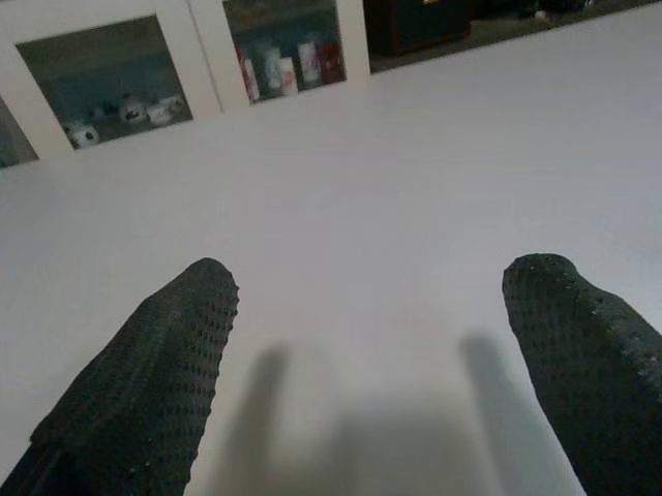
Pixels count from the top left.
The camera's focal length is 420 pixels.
- Check whether the distance from the camera to the surface at (545, 392) is below 20 cm.
- Yes.
- What's the camera's distance to the surface at (344, 415)?
- Approximately 16.1 cm.
- camera to the surface at (329, 371) distance pls
- Its depth is about 18.0 cm.
- Tell me: the surface at (620, 307) or the surface at (263, 395), which is nearer the camera?
- The surface at (620, 307) is nearer the lens.
- depth of the surface at (325, 405)
- Somewhere near 16.7 cm.
- Estimate the distance between the camera and the surface at (483, 419).
- Maybe 14.9 cm.
